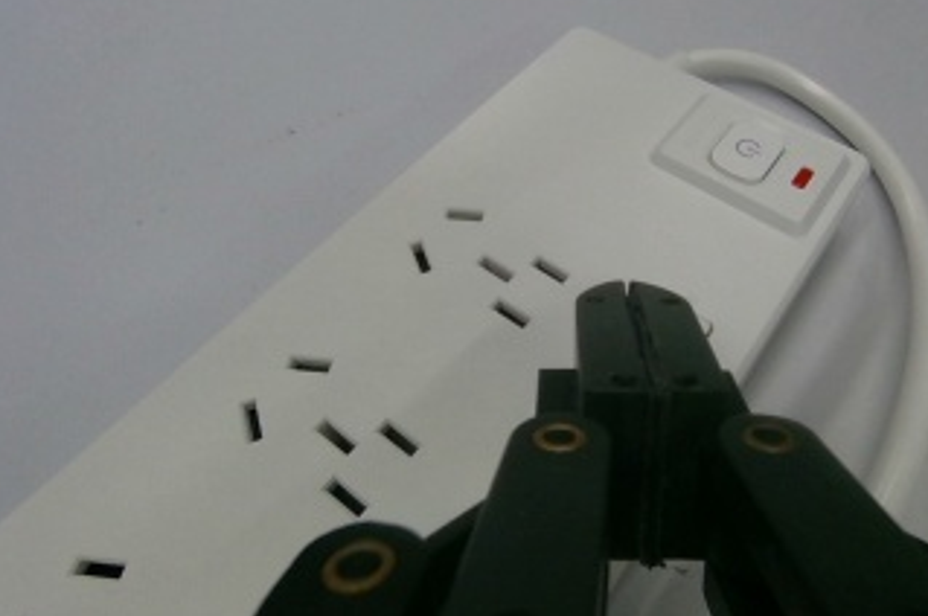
> Hey, how wide's the power button? Tell me briefly.
Side to side, the width of the power button is about 1.3 centimeters.
> For this image, determine the depth of the red indicator. Tell me briefly.
From the lens, the red indicator is about 13.9 centimeters away.
> what depth is the white power strip at
Tell me briefly.
The estimated depth of the white power strip from the camera is 11.9 centimeters.
